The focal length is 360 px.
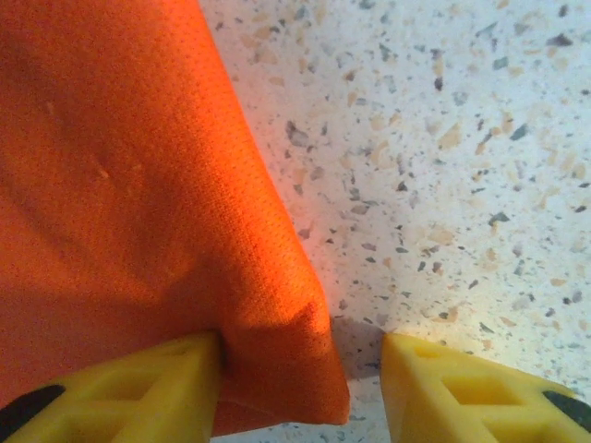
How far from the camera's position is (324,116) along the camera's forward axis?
2.81 inches

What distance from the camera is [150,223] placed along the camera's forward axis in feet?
0.253

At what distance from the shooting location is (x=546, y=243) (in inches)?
2.81

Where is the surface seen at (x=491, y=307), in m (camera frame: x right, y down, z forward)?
(0.044, 0.019, 0.079)

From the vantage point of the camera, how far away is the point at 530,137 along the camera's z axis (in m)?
0.065

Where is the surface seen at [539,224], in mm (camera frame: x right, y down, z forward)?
(48, 1, 70)

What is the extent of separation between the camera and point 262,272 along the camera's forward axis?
0.245 ft

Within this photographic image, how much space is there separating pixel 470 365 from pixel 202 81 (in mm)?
77

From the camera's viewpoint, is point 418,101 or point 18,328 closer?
point 418,101

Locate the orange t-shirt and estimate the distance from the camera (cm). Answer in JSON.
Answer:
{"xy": [138, 185], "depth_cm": 7.4}

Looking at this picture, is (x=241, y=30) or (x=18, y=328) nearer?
(x=241, y=30)

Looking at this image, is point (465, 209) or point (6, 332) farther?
point (6, 332)

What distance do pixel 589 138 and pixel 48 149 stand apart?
0.343ft

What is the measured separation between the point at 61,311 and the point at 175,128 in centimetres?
5.8

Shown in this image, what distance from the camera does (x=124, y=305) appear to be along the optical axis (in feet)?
0.284

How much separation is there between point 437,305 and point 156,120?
72mm

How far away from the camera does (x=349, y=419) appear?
10.2 cm

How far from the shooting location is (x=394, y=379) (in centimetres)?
8.3
